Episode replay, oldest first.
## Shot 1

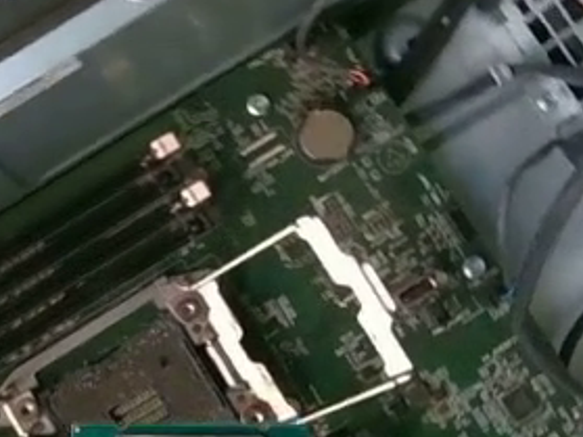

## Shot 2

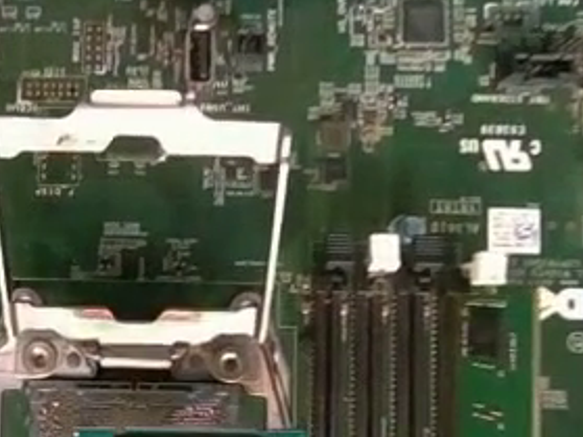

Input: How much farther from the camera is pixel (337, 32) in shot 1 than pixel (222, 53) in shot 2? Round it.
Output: 12cm.
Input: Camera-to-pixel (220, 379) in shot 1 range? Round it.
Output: 30cm.
